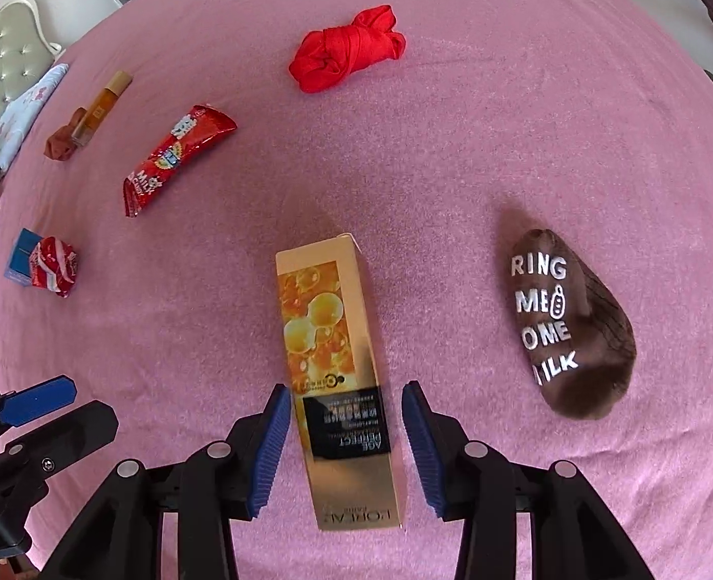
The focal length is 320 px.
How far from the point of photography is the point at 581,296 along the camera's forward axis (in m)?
0.123

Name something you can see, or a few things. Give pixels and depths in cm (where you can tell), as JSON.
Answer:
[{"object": "blue box", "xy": [21, 252]}, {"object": "pink bedcover", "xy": [448, 147], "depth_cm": 17.3}, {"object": "red milk candy wrapper", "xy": [171, 157], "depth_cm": 19.1}, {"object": "crumpled red-and-white wrapper", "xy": [54, 266]}, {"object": "gold carton", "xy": [341, 377], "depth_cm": 11.8}, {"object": "brown sock", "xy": [571, 326], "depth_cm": 12.3}]

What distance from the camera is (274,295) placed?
0.170 m

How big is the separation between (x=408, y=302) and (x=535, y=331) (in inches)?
2.55

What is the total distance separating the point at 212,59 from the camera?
0.249m

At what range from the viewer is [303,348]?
4.90 inches

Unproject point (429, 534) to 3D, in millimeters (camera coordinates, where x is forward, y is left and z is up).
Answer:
(125, -40, -126)

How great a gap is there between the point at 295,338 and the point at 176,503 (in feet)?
0.262

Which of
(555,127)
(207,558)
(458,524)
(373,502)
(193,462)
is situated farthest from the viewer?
(555,127)

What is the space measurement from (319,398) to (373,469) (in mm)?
35

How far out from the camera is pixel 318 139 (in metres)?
0.190

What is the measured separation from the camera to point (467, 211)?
6.35 inches

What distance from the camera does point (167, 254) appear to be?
0.193m

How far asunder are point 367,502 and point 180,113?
334mm

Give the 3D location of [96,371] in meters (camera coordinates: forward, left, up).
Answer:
(0.187, 0.215, -0.063)

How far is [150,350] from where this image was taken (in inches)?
7.05

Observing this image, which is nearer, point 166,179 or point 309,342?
point 309,342

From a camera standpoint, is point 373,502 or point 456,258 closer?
point 373,502
